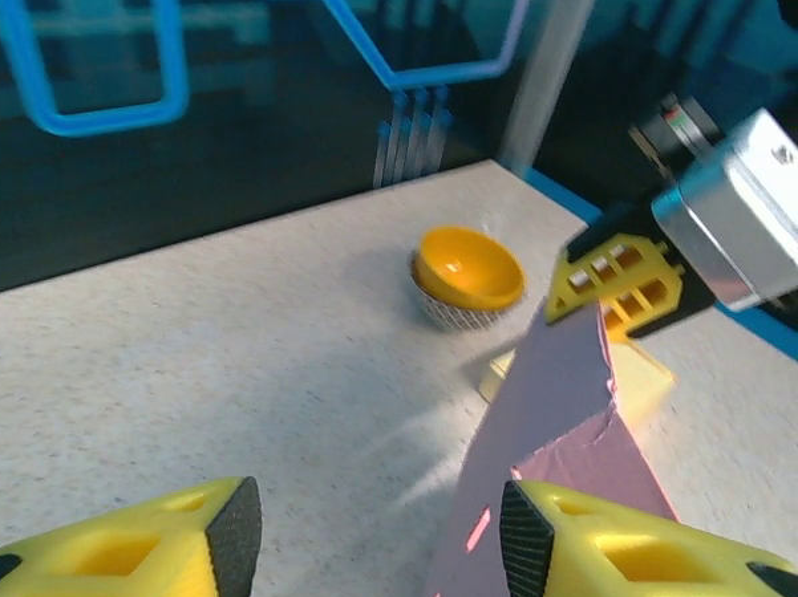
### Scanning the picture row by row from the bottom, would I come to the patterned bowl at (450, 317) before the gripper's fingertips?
no

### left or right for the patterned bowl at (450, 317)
right

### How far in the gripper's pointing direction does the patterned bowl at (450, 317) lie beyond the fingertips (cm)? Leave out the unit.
37.4

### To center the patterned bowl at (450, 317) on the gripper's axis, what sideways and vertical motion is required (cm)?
6.6 right and 15.3 down

